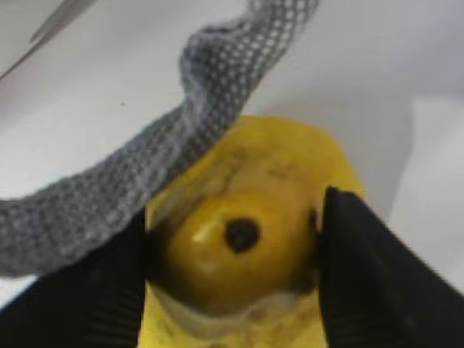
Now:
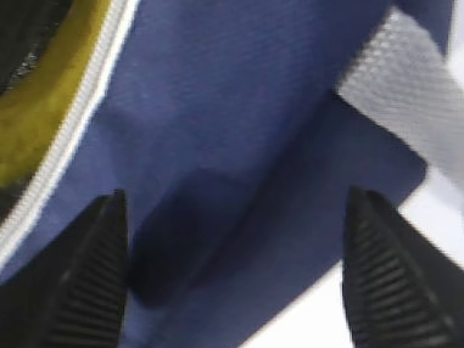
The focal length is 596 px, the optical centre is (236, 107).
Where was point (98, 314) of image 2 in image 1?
on the gripper
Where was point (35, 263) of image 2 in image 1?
on the gripper
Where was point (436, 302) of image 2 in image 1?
on the gripper
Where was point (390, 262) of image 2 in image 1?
on the gripper
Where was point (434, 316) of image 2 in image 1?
on the gripper
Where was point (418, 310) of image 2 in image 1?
on the gripper
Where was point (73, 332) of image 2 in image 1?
on the gripper
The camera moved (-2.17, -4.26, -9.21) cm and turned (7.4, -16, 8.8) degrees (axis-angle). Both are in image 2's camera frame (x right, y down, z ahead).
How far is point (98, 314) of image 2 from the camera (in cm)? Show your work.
Match in image 1: it moves with the camera, so can't triangulate
Estimated depth ≈ 9.9 cm
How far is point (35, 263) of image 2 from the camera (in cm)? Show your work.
Match in image 1: it moves with the camera, so can't triangulate
Estimated depth ≈ 9.0 cm
